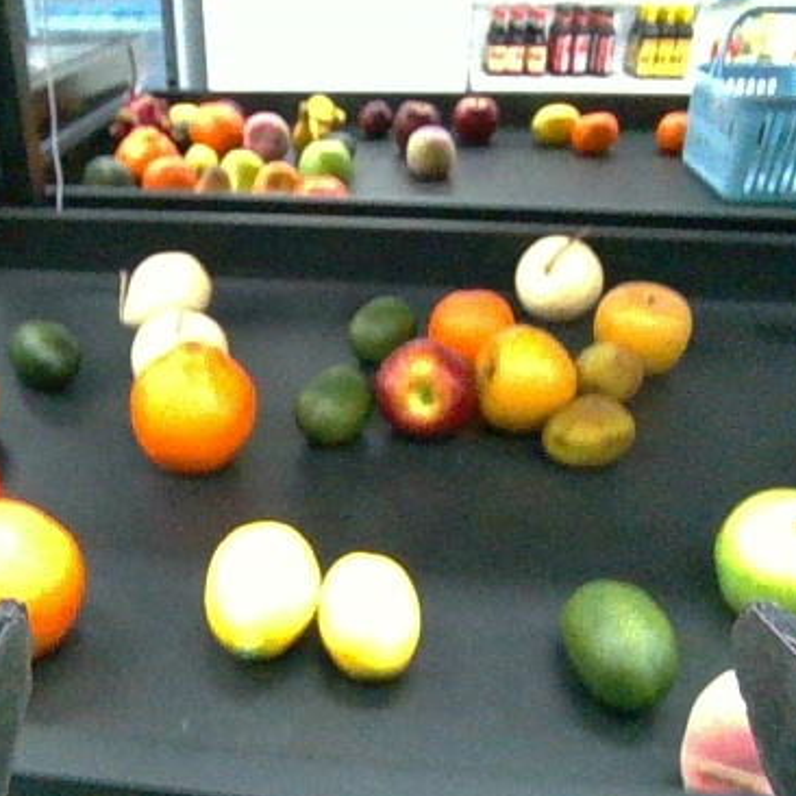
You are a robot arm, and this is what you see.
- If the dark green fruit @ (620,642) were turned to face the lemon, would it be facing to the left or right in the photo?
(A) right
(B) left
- B
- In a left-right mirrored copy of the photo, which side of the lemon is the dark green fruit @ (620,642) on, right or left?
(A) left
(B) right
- A
